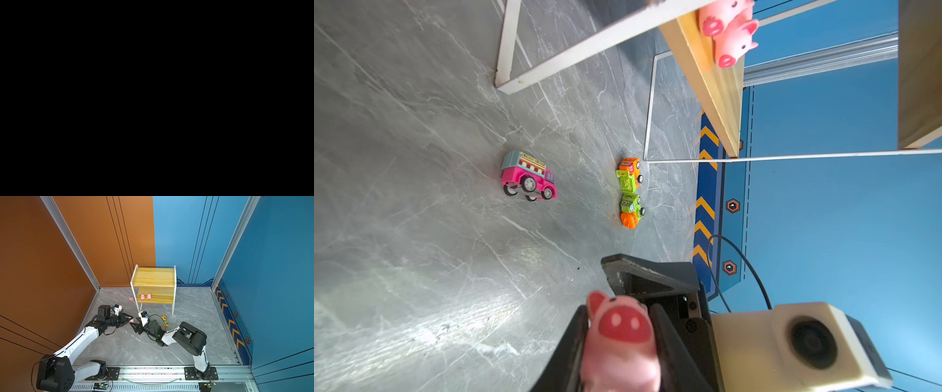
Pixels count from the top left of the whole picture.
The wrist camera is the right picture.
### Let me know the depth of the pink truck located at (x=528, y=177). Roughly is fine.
19 cm or so.

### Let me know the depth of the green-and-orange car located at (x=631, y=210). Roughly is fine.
35 cm or so.

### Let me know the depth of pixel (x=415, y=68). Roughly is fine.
15 cm or so.

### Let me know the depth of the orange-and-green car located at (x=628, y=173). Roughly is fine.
34 cm or so.

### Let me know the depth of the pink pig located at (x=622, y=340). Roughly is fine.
7 cm or so.

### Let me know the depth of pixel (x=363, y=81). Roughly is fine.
13 cm or so.

